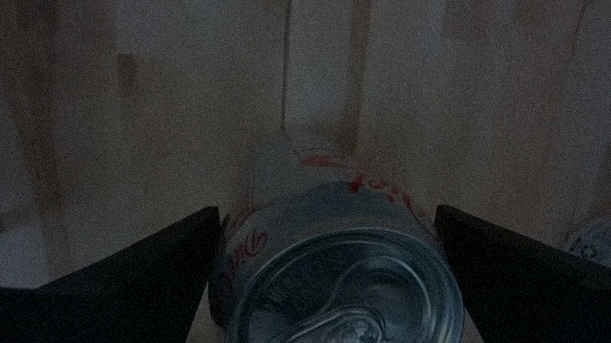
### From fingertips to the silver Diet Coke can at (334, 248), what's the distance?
About 0.034 m.

